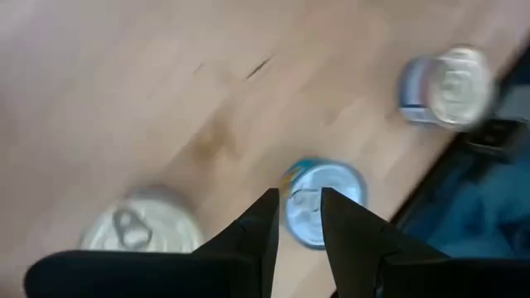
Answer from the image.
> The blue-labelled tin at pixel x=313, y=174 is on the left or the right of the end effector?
Right!
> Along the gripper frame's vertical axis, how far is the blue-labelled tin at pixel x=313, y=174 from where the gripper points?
4.6 centimetres down.
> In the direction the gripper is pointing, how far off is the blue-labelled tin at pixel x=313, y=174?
12.5 centimetres.
